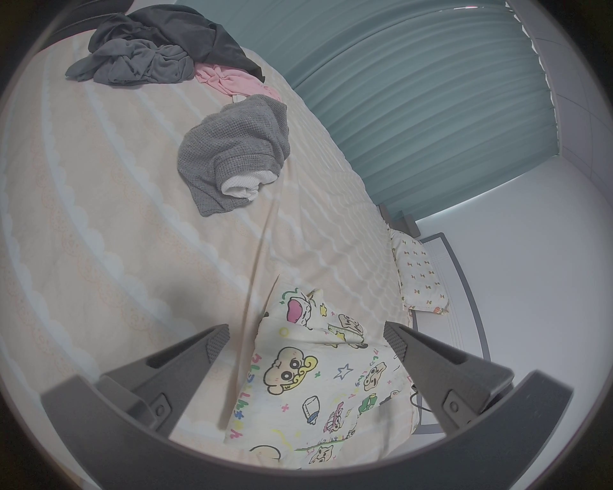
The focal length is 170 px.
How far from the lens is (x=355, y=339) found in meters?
0.24

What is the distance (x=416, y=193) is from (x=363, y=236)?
1.26 m

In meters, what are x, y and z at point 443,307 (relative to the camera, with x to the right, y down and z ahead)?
(0.910, 0.411, 0.854)

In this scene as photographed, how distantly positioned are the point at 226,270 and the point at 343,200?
517mm

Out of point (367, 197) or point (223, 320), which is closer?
point (223, 320)

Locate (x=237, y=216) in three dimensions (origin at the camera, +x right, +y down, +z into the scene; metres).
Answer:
(-0.092, -0.039, 0.213)

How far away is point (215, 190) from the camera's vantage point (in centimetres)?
17.8

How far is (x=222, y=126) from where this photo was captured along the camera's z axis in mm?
152

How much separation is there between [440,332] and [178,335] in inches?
50.62

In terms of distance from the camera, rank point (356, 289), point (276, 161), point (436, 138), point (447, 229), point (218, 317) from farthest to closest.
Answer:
point (447, 229)
point (436, 138)
point (356, 289)
point (276, 161)
point (218, 317)

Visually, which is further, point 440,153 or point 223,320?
point 440,153

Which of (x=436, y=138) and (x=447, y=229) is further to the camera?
(x=447, y=229)

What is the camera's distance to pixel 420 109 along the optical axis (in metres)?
0.88

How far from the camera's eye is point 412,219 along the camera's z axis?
1.55m

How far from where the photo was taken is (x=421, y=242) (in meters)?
1.35

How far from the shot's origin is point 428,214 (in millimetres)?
1534

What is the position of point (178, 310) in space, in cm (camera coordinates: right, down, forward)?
(-11.4, 5.9, 12.1)

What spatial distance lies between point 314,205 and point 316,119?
857mm

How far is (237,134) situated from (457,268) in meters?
1.53

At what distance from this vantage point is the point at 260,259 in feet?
0.70

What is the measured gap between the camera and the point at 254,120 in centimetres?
16.9

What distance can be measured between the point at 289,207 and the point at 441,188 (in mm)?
1742

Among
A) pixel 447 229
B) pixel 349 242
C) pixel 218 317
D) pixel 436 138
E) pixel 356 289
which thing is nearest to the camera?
pixel 218 317
